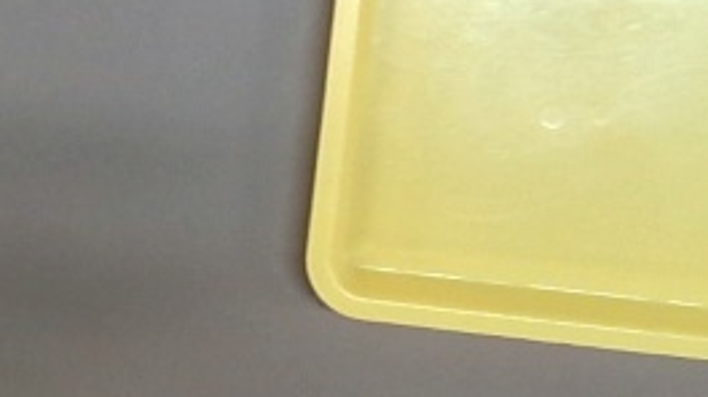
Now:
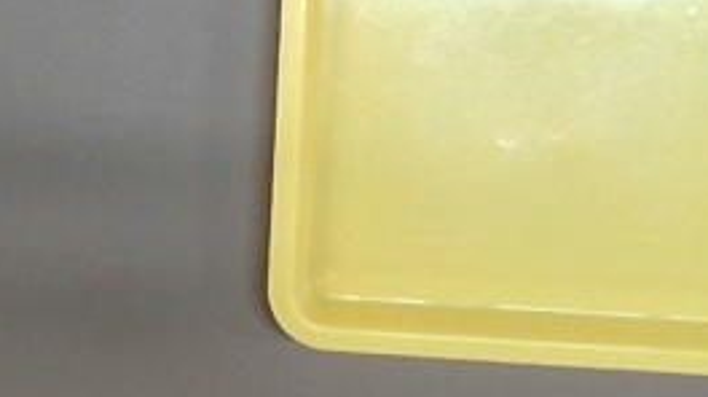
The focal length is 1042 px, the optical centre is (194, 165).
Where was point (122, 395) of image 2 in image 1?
[152, 356]
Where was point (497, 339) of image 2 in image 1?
[531, 318]
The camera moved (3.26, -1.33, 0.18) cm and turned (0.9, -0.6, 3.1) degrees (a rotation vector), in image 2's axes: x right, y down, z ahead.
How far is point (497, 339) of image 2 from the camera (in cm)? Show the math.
Match in image 1: (531, 318)
Lens distortion: small
Corrected for the turn = (531, 318) rotated by (-0.9, 0.6, -3.1) degrees = (552, 316)
Parallax in x = 552 - 497 = 55 px
Pixels from centre = 552 - 194 = 358 px
Depth = (focal length * move right - pixels from centre * move ahead) / parallax = (1042 * 3.26 - 358 * 0.18) / 55 = (3396.92 - 64.44) / 55 = 3332.48 / 55 = 60.6 cm
